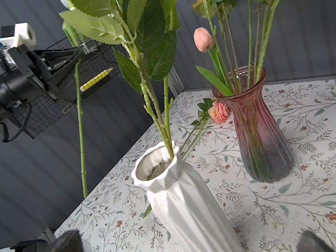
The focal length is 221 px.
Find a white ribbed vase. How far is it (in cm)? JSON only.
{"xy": [189, 208], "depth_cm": 27.9}
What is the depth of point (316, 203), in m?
0.391
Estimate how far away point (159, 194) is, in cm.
27.2
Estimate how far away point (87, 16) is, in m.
0.177
